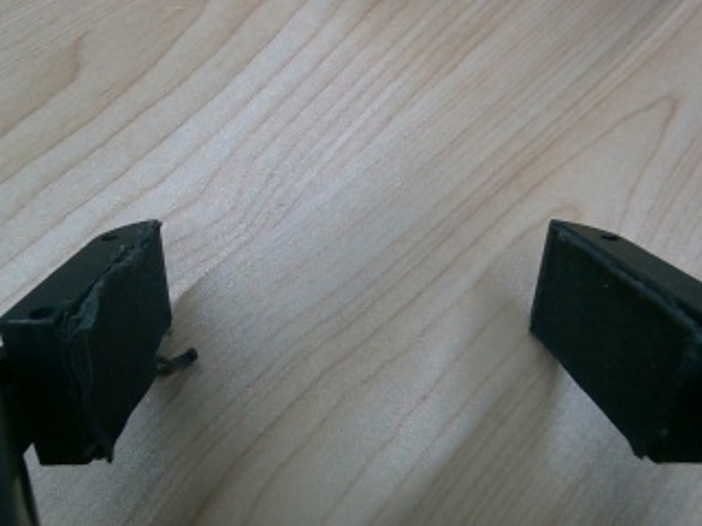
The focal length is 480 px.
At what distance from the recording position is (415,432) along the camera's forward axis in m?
0.09

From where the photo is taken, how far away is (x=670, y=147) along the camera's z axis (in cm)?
12.7

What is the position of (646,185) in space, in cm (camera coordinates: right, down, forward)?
(7.2, -1.9, 12.2)

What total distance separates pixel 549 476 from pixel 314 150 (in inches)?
3.44

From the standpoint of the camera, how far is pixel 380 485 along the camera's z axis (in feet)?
0.29

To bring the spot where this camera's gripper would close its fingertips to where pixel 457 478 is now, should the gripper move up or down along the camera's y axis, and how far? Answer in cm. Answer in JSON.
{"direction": "down", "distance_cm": 3.9}

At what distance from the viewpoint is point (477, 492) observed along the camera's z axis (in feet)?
0.29

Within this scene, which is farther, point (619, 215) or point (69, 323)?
point (619, 215)

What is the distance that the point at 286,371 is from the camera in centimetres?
9.6

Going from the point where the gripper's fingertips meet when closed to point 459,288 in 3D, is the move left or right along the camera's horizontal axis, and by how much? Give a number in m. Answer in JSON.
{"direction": "right", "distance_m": 0.022}

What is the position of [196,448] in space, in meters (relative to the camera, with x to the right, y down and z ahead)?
(-0.030, 0.035, 0.089)

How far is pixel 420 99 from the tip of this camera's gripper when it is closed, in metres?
0.05

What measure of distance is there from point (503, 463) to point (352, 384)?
3.2cm

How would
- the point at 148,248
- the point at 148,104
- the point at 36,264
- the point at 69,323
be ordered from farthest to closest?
the point at 148,104 → the point at 36,264 → the point at 148,248 → the point at 69,323

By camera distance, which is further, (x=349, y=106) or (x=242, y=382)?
(x=349, y=106)

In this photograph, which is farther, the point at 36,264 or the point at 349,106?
the point at 349,106

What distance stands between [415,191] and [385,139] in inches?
0.67

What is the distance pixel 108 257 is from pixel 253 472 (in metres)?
0.05

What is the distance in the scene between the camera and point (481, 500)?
0.293ft

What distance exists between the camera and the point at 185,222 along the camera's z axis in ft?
0.36

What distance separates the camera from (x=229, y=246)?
0.351ft

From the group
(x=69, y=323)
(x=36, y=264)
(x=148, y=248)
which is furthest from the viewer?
(x=36, y=264)

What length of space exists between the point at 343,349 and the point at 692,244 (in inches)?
3.36

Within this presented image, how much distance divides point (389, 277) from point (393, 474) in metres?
0.04

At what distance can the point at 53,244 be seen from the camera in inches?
4.09

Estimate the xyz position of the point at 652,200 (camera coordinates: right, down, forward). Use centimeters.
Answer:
(7.3, -1.5, 12.0)

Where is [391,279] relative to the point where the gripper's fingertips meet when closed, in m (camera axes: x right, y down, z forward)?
(0.007, 0.002, -0.006)
